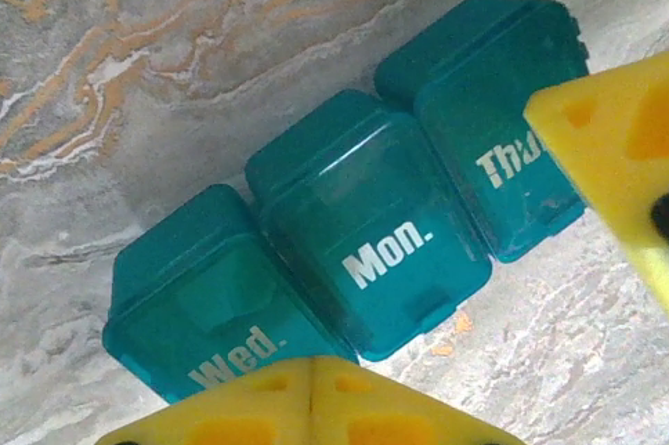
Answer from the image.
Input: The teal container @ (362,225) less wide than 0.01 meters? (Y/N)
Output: N.
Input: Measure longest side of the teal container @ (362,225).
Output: ~0.044 meters.
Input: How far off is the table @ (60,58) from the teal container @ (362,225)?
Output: ~0.060 meters.
